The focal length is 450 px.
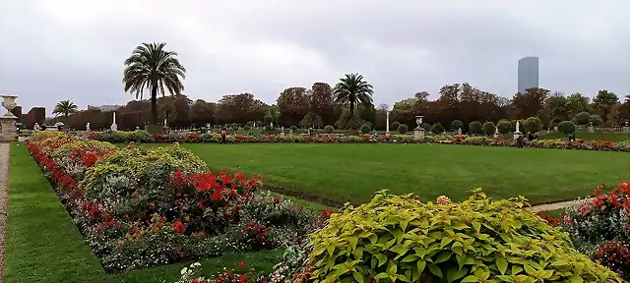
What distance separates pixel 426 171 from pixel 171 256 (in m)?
9.58

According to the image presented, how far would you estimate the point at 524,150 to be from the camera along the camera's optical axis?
24.2 m

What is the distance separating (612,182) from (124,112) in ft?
228

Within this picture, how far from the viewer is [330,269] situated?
2.21 m

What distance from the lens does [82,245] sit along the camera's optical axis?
4.90m

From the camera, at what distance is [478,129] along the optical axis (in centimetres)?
4803

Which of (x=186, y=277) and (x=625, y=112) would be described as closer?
(x=186, y=277)

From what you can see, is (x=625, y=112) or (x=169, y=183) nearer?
(x=169, y=183)

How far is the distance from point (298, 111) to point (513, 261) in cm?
6659

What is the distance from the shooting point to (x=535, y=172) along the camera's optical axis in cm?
1325

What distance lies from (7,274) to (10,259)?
435 millimetres

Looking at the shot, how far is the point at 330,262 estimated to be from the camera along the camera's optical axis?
221cm

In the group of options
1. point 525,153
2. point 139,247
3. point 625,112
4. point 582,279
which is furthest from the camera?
point 625,112

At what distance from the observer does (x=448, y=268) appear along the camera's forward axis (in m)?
2.09

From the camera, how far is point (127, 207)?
5.79m

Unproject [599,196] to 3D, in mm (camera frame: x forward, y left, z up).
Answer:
(5258, -3331, -639)

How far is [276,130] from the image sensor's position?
51406 mm

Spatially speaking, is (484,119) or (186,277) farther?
(484,119)

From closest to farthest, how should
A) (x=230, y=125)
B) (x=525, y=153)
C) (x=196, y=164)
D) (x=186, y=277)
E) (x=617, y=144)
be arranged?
(x=186, y=277), (x=196, y=164), (x=525, y=153), (x=617, y=144), (x=230, y=125)

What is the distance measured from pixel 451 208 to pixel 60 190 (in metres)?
7.58

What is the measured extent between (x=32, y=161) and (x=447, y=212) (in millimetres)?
14653

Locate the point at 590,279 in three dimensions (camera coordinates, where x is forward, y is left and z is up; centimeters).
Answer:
(205, -125, -63)

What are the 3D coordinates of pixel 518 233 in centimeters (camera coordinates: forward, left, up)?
(245, -111, -50)
